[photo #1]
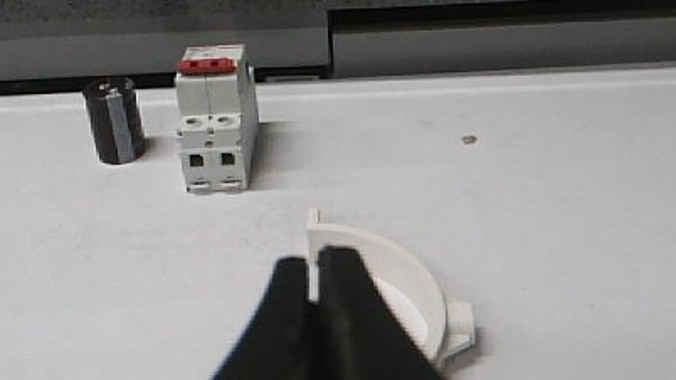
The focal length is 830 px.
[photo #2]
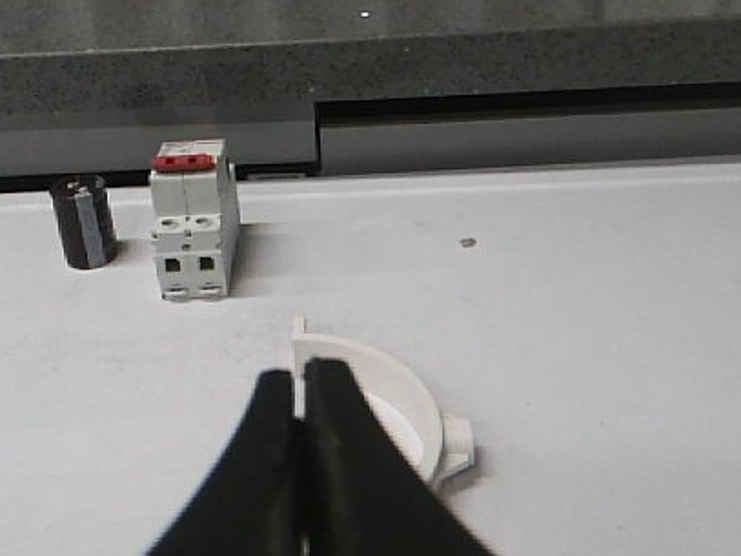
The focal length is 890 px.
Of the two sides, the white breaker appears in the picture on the left.
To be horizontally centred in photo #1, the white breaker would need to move right.
